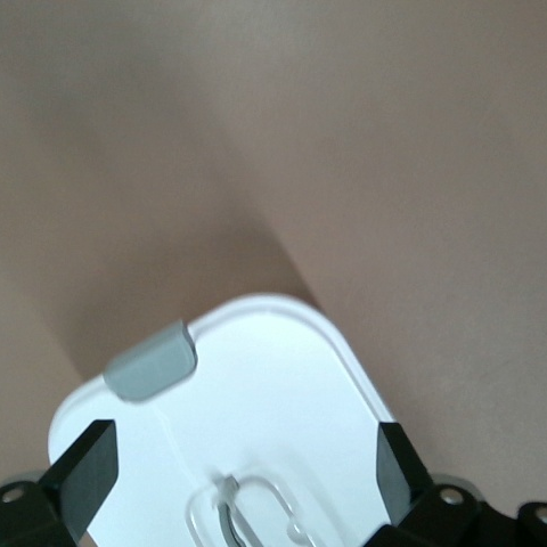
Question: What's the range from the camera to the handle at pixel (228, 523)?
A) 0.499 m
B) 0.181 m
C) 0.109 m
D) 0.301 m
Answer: D) 0.301 m

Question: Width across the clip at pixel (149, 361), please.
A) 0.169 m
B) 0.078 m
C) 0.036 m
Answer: C) 0.036 m

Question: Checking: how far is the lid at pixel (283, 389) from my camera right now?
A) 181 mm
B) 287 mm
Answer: B) 287 mm

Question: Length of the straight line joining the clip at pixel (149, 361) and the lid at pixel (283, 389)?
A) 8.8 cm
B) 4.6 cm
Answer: A) 8.8 cm

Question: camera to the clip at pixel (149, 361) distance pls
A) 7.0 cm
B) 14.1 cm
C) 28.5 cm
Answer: C) 28.5 cm

